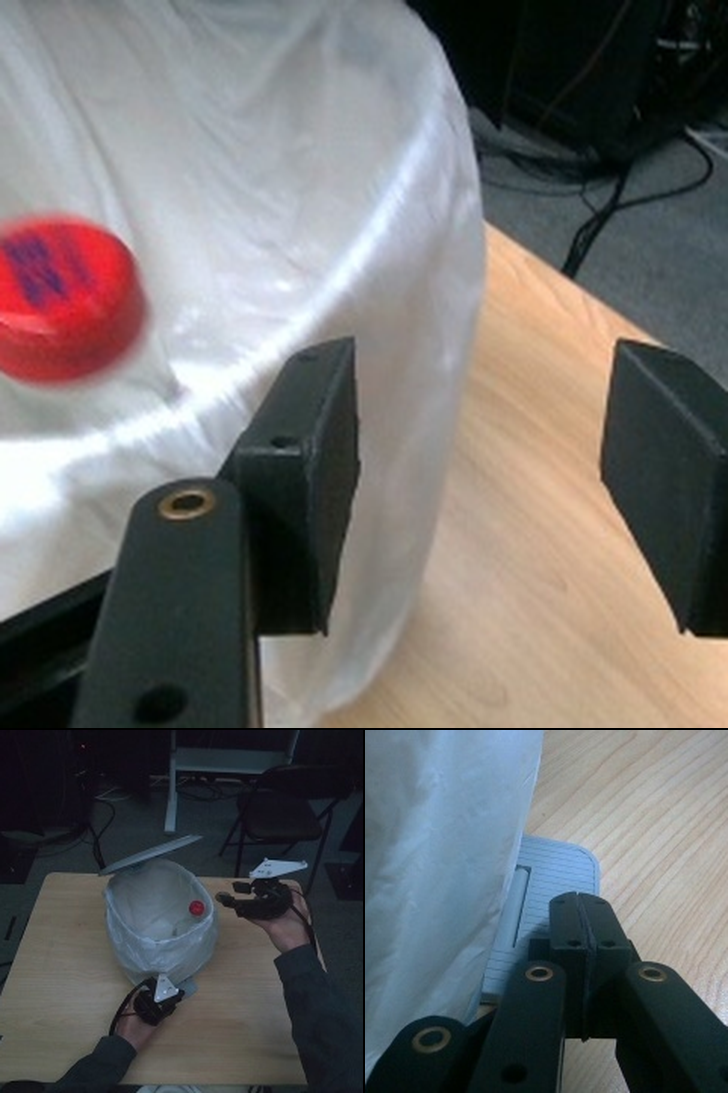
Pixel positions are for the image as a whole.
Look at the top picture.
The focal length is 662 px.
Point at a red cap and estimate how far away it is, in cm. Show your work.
Position in the image: (53, 298)
Opposite edges: (26, 221), (79, 378)
Apparent size = sqrt((79 - 26)**2 + (378 - 221)**2) = 166 px
Actual size ~ 2.9 cm
Depth = focal length * actual size / apparent size = 662 * 2.9 / 166 = 11.6 cm
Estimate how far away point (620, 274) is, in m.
1.462
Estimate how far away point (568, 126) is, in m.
1.613
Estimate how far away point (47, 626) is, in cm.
6.3
